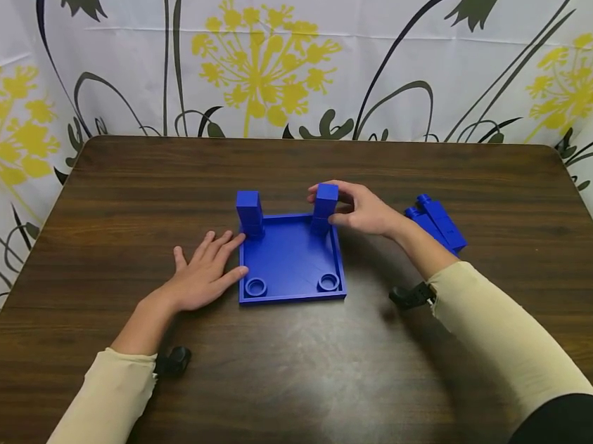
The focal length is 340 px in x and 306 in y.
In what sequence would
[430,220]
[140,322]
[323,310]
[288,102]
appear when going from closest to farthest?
1. [140,322]
2. [323,310]
3. [430,220]
4. [288,102]

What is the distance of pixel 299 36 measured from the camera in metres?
0.569

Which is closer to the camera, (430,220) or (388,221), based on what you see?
(388,221)

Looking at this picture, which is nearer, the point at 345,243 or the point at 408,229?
the point at 408,229

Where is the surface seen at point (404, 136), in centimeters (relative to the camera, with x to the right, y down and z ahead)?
(23.7, -20.9, 74.3)

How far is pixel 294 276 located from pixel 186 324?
183 millimetres

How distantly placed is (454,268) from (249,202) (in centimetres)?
28.6

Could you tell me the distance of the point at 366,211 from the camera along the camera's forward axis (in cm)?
47.9

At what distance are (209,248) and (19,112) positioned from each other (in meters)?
0.399

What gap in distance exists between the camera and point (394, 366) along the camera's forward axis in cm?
51.0

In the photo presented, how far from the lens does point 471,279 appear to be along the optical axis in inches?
15.90

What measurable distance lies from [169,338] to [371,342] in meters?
0.303

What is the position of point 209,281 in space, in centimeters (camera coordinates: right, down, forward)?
(-12.7, 9.6, 50.5)

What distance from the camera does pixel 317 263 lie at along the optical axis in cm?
58.2

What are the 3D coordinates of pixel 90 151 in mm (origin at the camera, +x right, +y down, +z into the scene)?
(-439, -167, 733)

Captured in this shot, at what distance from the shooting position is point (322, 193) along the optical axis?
50.1 cm

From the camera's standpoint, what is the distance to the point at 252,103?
0.673 meters

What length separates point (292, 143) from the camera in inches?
29.30

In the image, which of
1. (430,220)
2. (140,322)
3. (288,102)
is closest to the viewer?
(140,322)

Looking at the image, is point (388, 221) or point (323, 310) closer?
point (388, 221)

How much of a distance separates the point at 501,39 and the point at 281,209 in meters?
0.500

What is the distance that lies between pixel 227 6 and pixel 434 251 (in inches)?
20.09

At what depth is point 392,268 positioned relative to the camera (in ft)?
1.924
